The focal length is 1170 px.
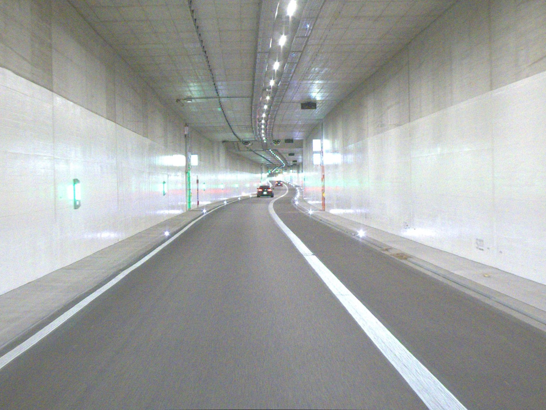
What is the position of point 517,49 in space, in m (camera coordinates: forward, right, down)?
(18.77, 3.91, -2.47)

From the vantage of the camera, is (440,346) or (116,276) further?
(116,276)

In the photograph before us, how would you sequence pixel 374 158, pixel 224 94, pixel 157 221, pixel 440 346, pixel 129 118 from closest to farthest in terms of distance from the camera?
pixel 440 346
pixel 129 118
pixel 157 221
pixel 374 158
pixel 224 94

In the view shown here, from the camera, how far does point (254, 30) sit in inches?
1061

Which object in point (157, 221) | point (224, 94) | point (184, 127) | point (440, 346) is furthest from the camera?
point (184, 127)

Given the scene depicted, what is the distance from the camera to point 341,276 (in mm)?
18762

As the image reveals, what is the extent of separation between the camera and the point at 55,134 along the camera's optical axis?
19.0 m

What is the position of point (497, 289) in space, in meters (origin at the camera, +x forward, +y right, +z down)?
(16.20, 3.10, 1.16)

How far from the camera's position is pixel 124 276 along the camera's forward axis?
18368 millimetres

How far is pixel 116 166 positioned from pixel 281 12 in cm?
677

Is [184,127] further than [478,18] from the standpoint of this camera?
Yes

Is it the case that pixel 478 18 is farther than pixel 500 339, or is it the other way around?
pixel 478 18

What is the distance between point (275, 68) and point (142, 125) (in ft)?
13.9

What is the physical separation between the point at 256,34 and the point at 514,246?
10.7 metres

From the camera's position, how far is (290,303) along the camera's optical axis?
14.6m

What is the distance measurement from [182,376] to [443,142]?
1818cm

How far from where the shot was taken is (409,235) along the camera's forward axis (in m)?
31.7

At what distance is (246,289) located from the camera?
1642 cm

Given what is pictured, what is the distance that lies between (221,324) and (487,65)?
10.6 meters

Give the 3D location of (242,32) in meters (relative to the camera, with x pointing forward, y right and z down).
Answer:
(27.35, -0.71, -4.01)

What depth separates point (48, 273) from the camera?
1807 centimetres

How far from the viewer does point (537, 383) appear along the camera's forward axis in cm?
890

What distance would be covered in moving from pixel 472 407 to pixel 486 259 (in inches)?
552
